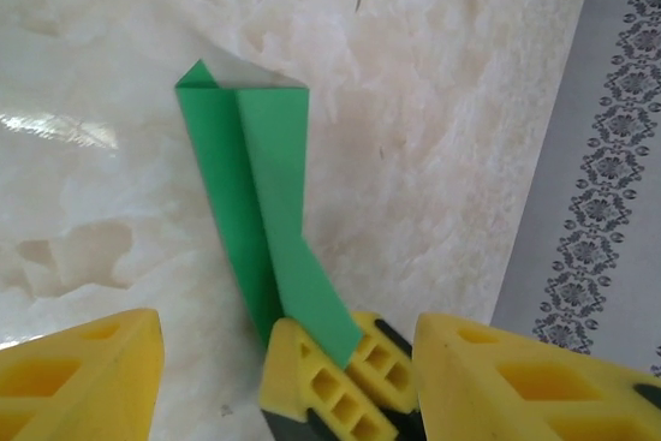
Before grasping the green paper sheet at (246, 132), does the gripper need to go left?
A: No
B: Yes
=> B
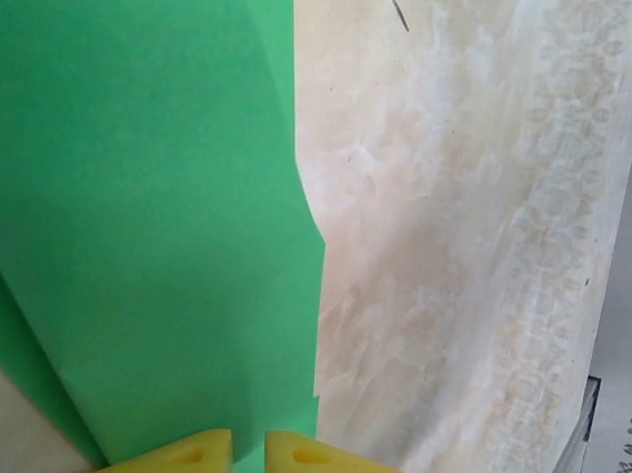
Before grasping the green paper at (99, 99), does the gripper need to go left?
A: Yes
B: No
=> A
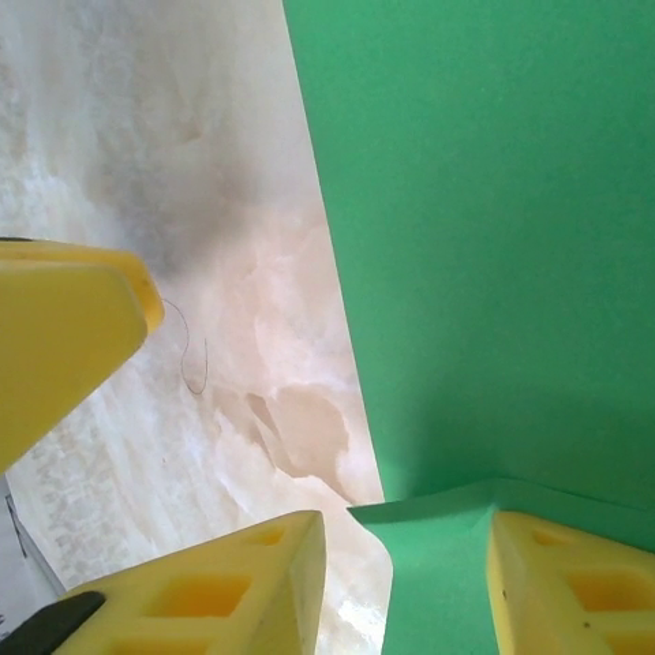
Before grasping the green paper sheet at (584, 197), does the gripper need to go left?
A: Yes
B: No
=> B
